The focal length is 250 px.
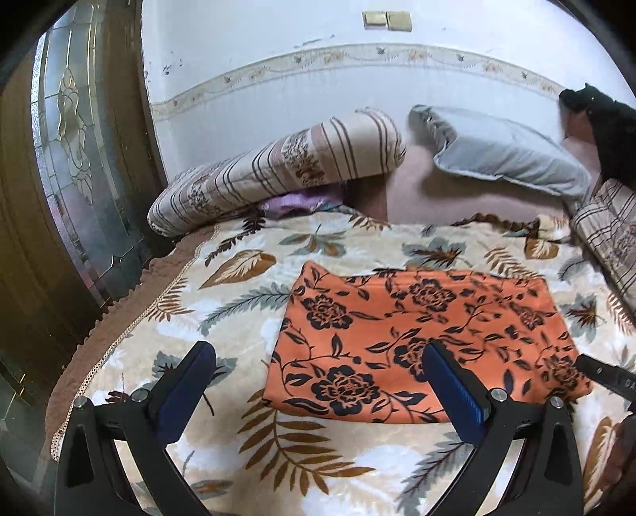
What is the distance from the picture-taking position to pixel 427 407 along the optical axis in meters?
0.215

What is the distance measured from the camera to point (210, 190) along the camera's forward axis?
549 millimetres

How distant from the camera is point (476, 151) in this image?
1.451 ft

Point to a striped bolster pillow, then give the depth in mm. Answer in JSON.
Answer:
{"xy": [278, 167], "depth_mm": 500}

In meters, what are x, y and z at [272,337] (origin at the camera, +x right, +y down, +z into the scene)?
(-0.068, 0.098, 0.356)

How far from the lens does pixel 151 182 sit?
874 mm

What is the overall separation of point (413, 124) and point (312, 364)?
863mm

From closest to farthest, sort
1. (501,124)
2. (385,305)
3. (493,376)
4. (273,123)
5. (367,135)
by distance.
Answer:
1. (493,376)
2. (385,305)
3. (367,135)
4. (501,124)
5. (273,123)

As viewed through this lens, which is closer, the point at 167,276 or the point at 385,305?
the point at 385,305

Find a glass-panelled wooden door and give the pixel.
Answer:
[76, 167]

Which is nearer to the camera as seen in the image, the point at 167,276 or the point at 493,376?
the point at 493,376

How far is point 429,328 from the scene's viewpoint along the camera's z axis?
309 mm

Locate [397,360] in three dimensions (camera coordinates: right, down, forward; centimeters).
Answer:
(9.7, 10.6, 27.1)

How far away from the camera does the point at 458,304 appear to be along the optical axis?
1.117 ft

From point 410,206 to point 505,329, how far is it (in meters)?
0.427

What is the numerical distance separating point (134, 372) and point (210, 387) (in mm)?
159

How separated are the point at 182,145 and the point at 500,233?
1.310 meters

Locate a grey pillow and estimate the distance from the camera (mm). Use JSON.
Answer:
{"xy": [501, 151], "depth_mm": 419}

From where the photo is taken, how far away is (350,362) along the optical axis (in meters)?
0.291

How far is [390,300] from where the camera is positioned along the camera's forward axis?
385 mm

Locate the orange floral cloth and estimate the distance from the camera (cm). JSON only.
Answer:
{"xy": [421, 337], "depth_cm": 29.7}
